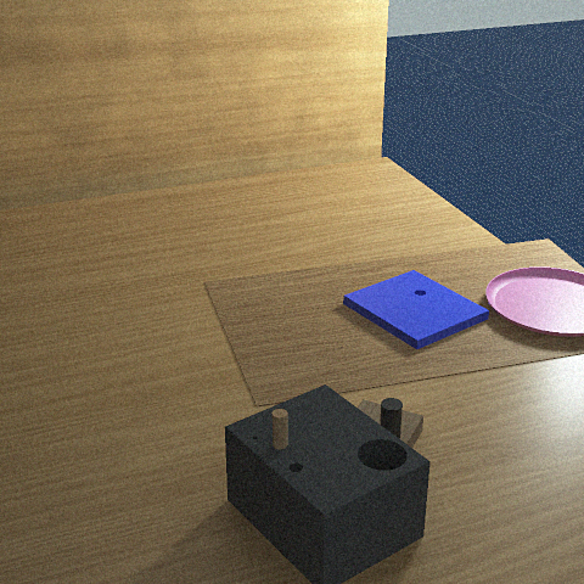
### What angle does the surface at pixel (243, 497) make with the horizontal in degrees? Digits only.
90

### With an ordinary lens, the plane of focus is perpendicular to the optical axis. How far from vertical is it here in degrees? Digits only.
28

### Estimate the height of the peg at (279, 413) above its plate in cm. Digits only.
3.0

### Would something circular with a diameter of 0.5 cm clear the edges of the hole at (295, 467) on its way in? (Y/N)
Y

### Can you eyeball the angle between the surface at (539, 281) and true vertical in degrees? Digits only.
87

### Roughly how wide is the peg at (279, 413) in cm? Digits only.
1.2

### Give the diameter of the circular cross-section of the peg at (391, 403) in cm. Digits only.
1.9

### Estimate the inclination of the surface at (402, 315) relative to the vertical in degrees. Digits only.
90

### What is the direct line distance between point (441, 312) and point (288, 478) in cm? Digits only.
40.5

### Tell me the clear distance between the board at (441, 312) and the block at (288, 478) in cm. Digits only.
20.5

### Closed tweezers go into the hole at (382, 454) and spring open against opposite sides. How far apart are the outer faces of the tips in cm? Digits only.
3.8

